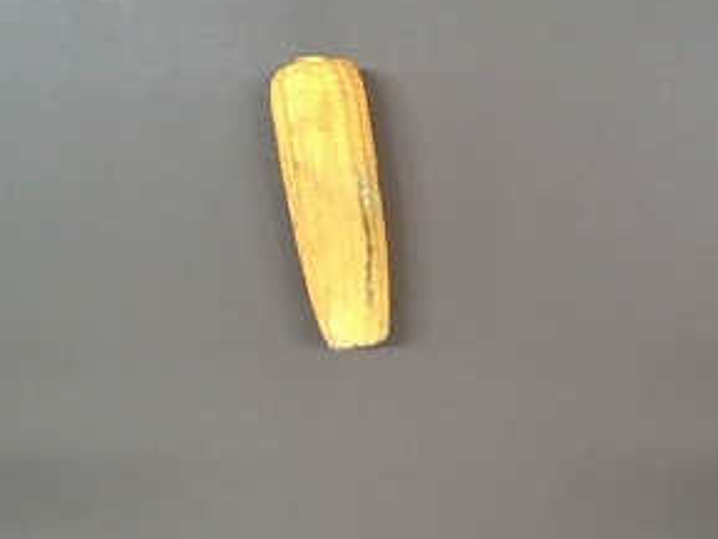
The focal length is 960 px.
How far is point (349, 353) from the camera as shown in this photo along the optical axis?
1.852 feet

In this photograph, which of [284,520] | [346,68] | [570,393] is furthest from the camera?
[284,520]

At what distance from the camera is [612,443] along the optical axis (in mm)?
552

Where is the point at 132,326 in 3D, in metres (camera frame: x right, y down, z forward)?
(-0.129, 0.034, 0.579)

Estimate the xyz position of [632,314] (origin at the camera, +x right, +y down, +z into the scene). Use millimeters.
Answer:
(157, 26, 538)

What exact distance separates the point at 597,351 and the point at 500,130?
13.8 cm

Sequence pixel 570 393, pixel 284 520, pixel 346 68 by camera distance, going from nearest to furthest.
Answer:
pixel 346 68, pixel 570 393, pixel 284 520

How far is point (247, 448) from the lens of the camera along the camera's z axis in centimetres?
58.2

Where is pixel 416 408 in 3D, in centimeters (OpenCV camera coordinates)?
(3.4, 8.2, 56.4)

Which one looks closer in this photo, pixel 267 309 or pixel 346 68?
pixel 346 68

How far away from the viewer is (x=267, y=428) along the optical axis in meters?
0.578

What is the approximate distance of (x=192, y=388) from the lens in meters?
0.580

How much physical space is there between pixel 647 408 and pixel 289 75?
0.899 feet

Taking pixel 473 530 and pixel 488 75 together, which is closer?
pixel 488 75

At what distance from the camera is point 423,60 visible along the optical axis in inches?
20.97

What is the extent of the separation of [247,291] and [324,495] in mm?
131

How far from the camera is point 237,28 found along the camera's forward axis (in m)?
0.544

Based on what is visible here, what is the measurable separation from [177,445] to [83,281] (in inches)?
4.34

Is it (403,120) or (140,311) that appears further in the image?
(140,311)

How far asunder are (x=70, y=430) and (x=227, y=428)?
0.094 m

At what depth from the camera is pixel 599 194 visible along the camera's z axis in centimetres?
53.0

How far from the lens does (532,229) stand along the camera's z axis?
1.767 feet

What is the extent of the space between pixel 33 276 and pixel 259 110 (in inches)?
6.48
